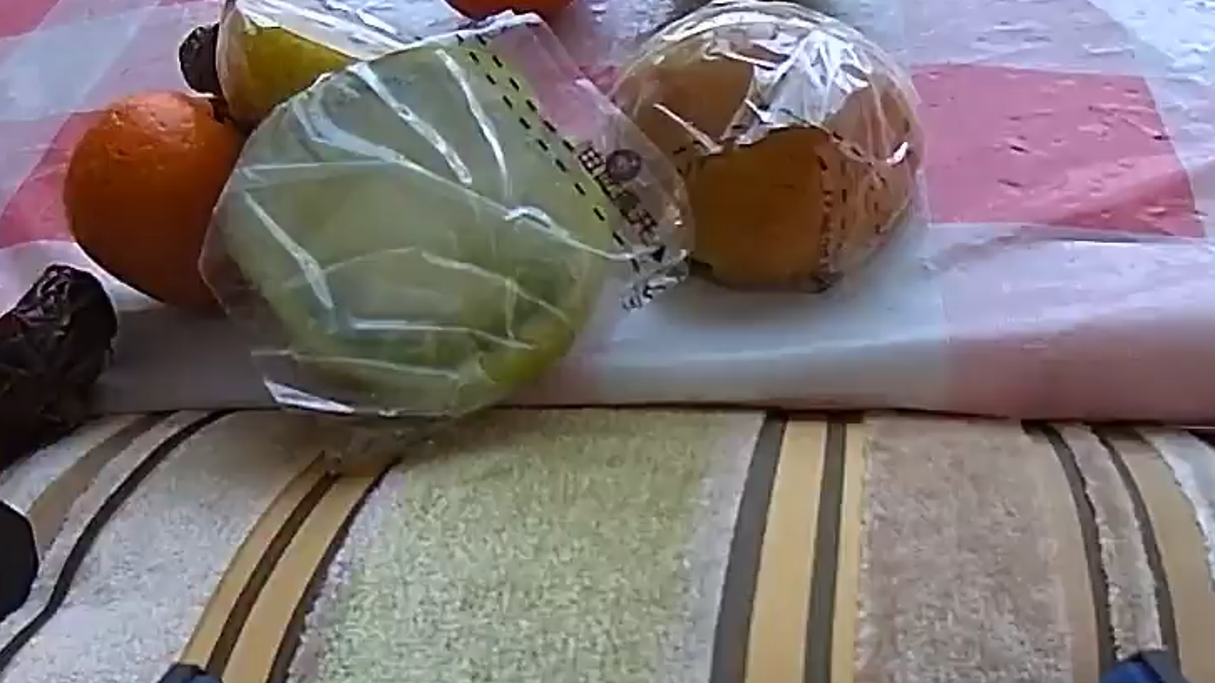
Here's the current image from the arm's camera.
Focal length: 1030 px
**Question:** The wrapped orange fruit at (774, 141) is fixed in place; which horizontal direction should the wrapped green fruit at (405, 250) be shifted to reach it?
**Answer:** right

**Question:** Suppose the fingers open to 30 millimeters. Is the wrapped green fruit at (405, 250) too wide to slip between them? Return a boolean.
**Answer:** true

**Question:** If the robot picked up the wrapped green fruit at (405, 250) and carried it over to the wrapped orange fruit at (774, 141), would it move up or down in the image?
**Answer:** up

